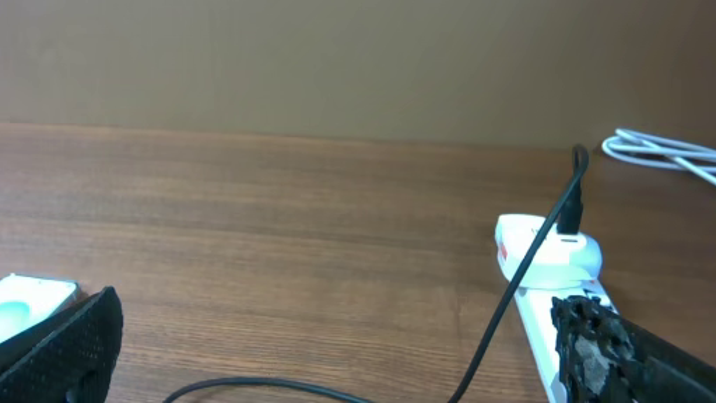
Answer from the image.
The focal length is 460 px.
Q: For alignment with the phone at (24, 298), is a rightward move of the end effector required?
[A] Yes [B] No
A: B
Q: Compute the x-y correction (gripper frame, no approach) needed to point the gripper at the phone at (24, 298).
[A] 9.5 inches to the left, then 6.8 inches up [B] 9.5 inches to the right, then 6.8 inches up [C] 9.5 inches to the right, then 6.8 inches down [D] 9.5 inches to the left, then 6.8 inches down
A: D
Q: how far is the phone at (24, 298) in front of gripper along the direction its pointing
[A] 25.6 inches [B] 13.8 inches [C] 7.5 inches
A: C
